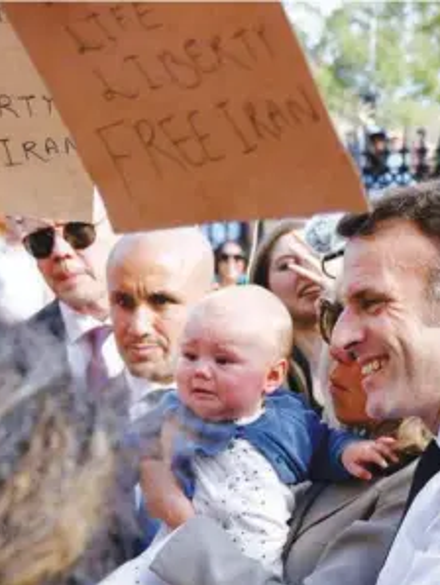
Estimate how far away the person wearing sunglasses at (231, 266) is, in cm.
772.3
